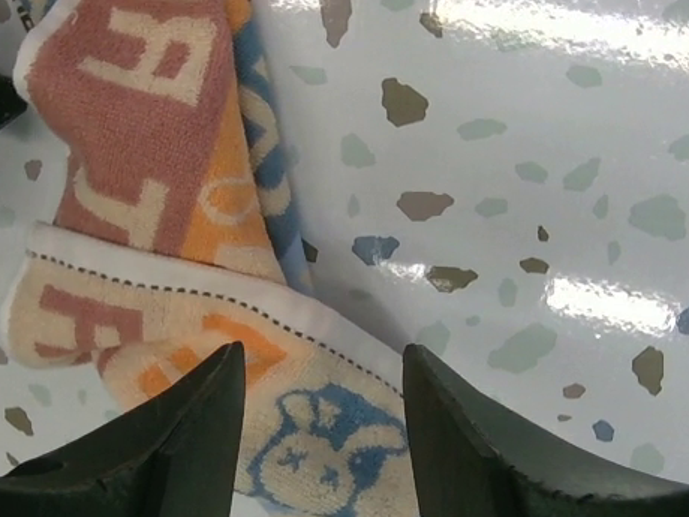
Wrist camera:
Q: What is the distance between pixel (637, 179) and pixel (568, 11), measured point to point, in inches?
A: 2.4 inches
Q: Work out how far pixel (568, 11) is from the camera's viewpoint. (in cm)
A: 20.2 centimeters
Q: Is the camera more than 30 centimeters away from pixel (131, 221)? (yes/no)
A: no
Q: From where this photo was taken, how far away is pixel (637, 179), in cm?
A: 20.9 centimeters
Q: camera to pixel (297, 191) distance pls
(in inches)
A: 9.4 inches
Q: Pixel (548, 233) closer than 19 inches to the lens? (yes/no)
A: yes
